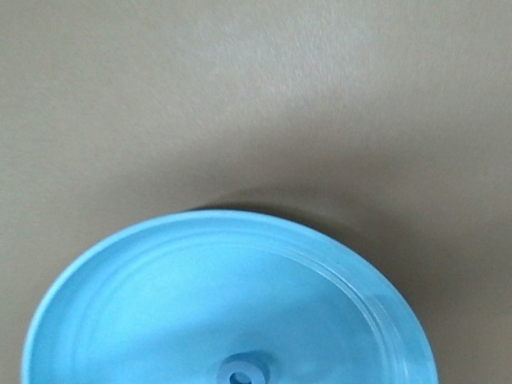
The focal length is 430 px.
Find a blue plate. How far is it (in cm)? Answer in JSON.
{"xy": [136, 329], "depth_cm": 21.2}
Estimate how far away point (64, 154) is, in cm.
19.6
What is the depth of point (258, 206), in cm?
20.0
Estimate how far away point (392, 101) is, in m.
0.18
